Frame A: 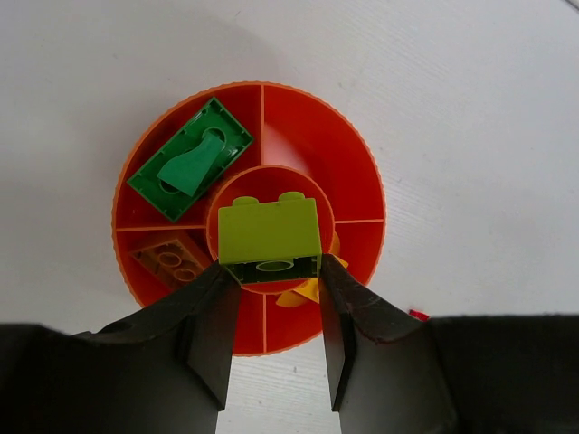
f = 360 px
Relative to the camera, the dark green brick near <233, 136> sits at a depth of 19.3 cm.
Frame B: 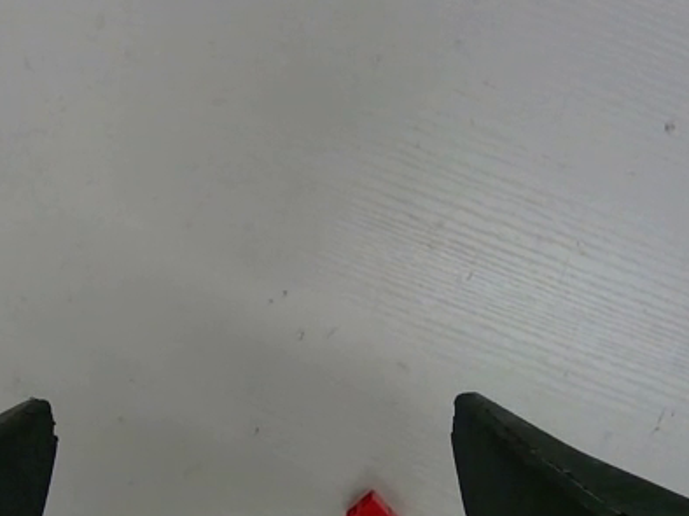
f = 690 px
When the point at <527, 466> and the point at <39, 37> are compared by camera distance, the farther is the point at <39, 37>.
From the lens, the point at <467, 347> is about 28.4 cm away.
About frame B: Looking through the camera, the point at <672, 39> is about 29.2 cm away.
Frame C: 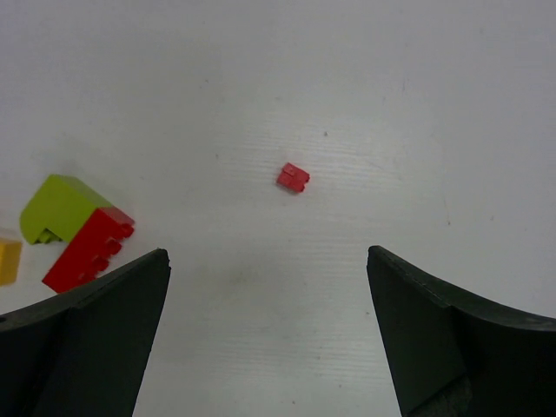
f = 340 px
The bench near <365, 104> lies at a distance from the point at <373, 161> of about 4.5 cm.
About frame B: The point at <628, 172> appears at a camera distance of 28.7 cm.
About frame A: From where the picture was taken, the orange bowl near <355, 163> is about 21.3 cm away.
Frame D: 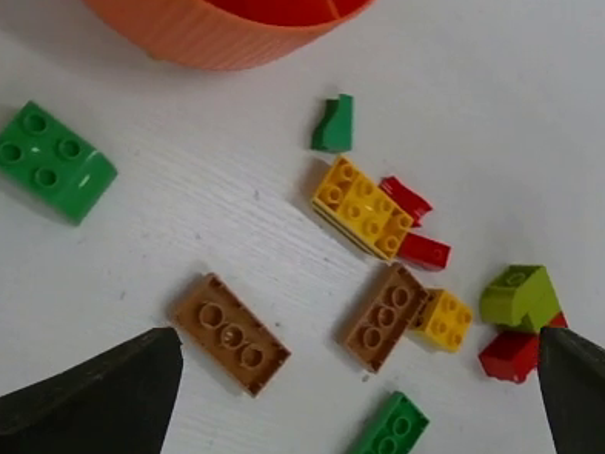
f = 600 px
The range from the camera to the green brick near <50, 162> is 27.5 cm.
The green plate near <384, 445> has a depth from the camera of 36.5 cm.
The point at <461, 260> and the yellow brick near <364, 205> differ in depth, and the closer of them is the yellow brick near <364, 205>.
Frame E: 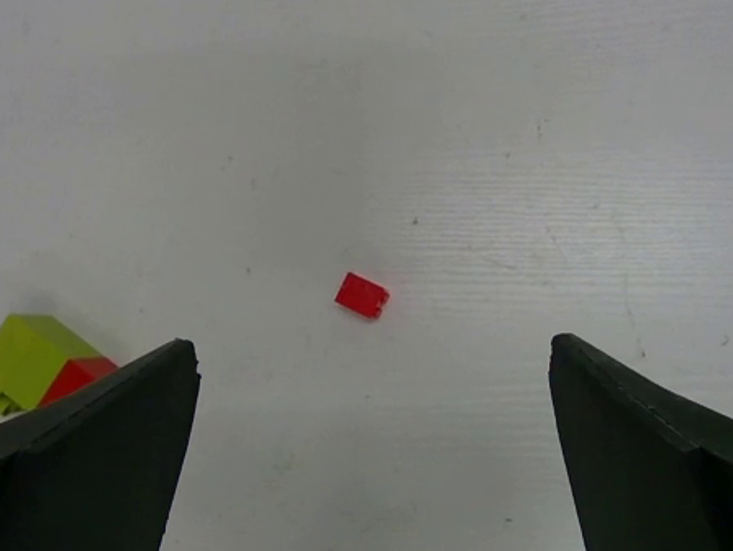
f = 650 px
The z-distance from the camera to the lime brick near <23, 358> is 31.1 cm.
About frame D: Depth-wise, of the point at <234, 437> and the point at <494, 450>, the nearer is the point at <234, 437>.
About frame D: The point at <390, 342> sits 36.6 cm from the camera.
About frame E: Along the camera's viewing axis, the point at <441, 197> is 31.7 cm out.
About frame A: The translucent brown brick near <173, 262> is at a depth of 19.1 cm.
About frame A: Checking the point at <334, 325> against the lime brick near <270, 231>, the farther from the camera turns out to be the lime brick near <270, 231>.
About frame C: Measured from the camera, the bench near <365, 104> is 27.3 cm away.
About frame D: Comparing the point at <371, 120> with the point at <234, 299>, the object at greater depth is the point at <371, 120>.
